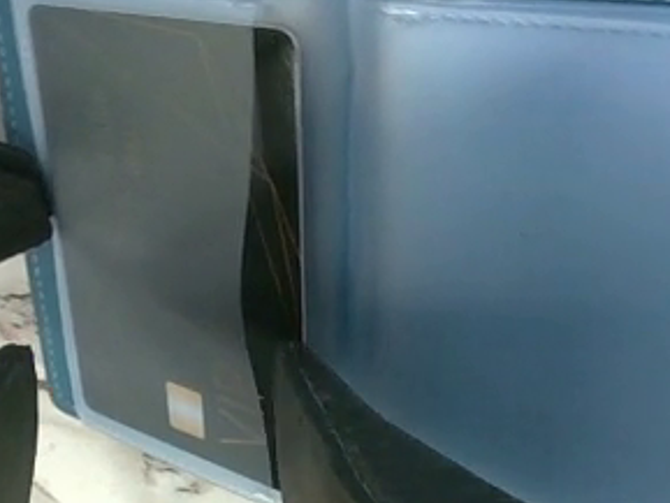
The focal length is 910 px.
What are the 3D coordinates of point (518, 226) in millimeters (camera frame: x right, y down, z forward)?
(25, -4, 131)

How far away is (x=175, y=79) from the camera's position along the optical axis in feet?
0.478

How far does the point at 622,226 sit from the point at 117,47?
8.3 centimetres

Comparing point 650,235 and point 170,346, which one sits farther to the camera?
point 170,346

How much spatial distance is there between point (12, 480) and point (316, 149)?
0.066m

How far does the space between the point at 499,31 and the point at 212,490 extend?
12.1 cm

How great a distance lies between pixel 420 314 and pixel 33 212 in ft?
0.242

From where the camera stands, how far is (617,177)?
0.122 m

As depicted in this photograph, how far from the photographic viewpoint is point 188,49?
14.2cm

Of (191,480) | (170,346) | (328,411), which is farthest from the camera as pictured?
(191,480)

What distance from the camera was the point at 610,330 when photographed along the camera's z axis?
0.435 ft

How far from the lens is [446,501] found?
8.5 centimetres

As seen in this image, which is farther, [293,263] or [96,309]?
[96,309]

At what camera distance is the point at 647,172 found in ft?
0.393

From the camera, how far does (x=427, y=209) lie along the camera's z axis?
13.7 cm

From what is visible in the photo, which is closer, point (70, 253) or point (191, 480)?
point (70, 253)

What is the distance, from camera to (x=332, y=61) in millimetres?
133

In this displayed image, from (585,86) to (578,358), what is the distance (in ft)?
0.131

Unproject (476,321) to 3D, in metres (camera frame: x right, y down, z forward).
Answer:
(0.021, 0.010, 0.141)

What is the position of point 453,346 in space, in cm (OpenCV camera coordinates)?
(1.8, 1.5, 14.5)

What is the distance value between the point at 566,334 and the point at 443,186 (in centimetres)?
2.7

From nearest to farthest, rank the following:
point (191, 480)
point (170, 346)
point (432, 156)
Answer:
point (432, 156) → point (170, 346) → point (191, 480)

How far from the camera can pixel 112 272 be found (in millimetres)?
173
